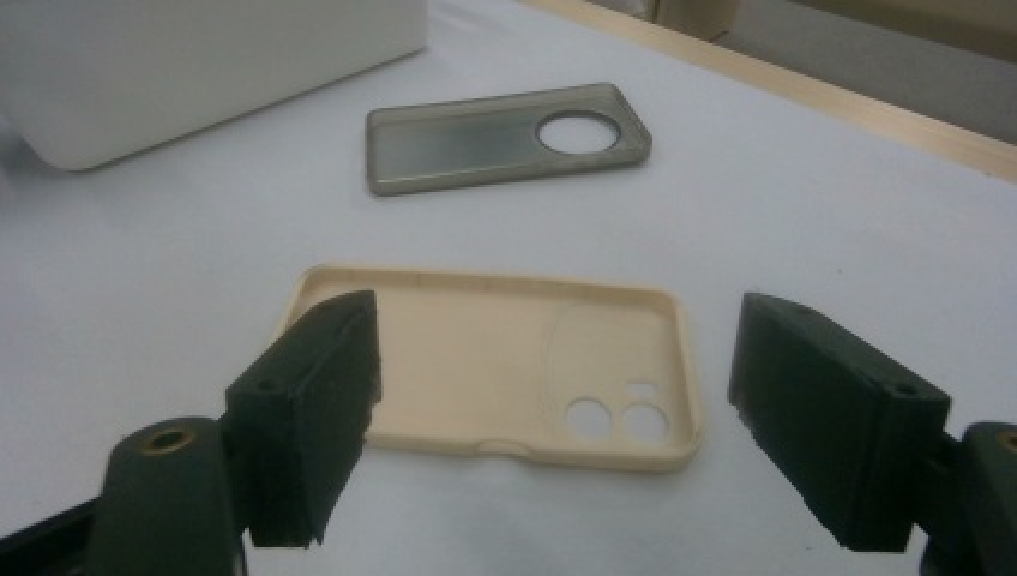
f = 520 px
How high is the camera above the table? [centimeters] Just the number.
17.6

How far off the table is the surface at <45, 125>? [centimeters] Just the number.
3.3

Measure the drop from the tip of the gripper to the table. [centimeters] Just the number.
8.8

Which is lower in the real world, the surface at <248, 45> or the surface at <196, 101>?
surface at <196, 101>

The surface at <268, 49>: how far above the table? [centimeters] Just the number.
3.8

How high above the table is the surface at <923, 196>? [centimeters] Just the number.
0.0

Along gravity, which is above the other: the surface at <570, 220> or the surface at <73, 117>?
surface at <73, 117>

